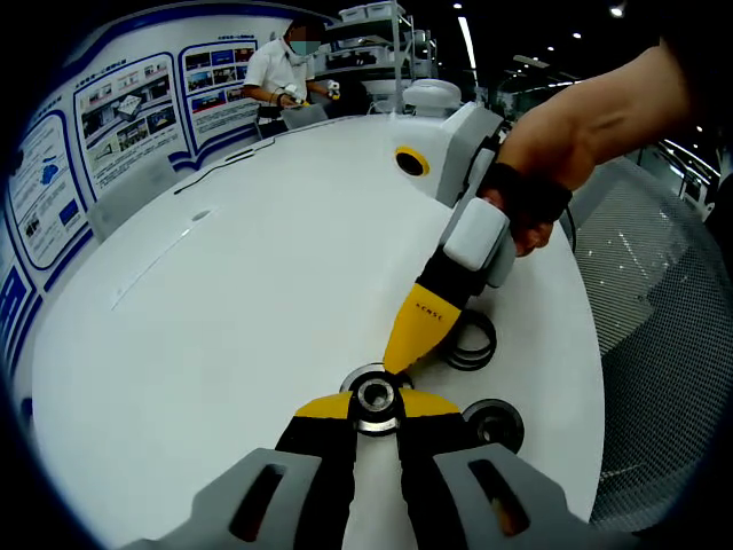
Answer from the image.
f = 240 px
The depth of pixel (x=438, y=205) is 0.31 m.
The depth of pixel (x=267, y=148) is 0.75 m.
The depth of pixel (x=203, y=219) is 0.35 m.
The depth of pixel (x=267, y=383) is 0.15 m.
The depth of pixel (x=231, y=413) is 0.13 m.
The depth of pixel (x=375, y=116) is 1.25 m.
